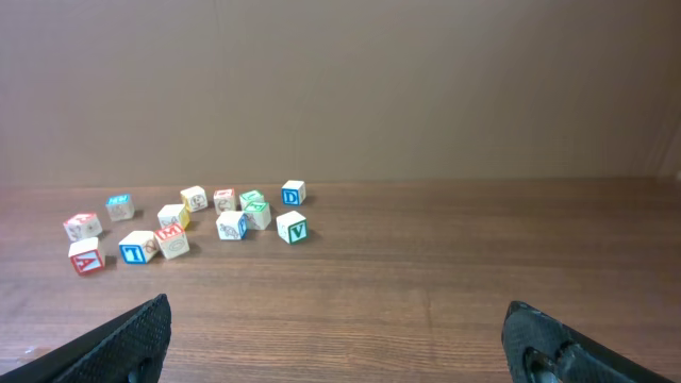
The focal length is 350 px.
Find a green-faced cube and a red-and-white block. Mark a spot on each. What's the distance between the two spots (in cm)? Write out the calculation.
Green-faced cube: at (292, 222), depth ≈ 45.2 cm
Red-and-white block: at (86, 255), depth ≈ 41.6 cm
Offset in the image plane ≈ 24.9 cm
Depth offset = 45.2 − 41.6 = 3.6 cm
Distance = √(offset in the image plane² + depth offset²) = √(24.9² + 3.6²) = 25.2 cm
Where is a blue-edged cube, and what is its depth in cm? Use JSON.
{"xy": [294, 195], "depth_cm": 54.9}
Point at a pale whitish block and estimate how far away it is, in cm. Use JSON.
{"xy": [81, 227], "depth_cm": 48.0}
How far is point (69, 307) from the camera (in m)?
0.368
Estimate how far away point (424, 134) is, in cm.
58.7
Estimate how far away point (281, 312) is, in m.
0.350
